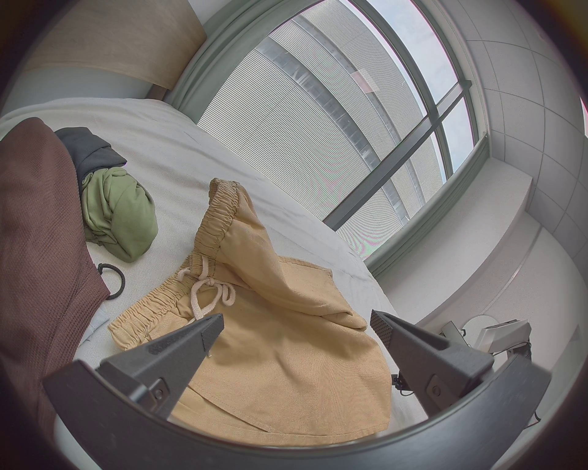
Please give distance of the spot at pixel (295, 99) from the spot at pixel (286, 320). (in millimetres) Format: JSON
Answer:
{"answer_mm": 1258}
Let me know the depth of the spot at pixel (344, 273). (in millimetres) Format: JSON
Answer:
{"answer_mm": 681}
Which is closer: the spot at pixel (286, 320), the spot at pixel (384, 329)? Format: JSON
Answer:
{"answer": "spot at pixel (384, 329)"}
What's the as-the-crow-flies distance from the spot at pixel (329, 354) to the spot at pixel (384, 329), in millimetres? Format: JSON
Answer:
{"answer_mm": 248}
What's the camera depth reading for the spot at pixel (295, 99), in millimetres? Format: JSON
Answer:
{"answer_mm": 889}
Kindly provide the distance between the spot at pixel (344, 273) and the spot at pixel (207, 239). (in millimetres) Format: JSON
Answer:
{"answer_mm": 633}
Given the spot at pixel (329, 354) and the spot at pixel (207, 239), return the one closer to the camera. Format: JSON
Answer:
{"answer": "spot at pixel (207, 239)"}
